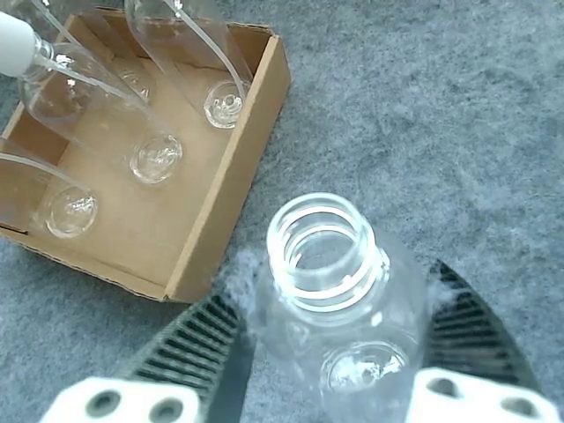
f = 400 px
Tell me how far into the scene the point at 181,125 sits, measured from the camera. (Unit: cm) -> 26.6
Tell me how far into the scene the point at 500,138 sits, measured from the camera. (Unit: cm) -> 21.4
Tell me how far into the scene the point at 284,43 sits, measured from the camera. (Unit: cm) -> 26.8
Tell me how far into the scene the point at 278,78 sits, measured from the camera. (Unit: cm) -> 23.2
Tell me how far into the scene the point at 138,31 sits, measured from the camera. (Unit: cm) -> 18.1
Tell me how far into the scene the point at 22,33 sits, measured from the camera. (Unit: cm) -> 15.5
